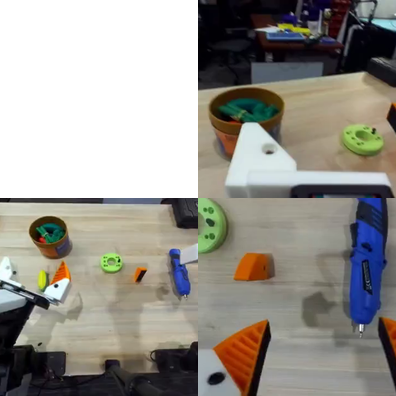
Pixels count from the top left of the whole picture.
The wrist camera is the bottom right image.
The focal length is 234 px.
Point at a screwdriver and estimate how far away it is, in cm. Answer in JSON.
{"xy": [367, 258], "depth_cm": 33.3}
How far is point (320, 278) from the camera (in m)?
0.383
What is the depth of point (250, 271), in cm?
30.3
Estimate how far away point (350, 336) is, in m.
0.396
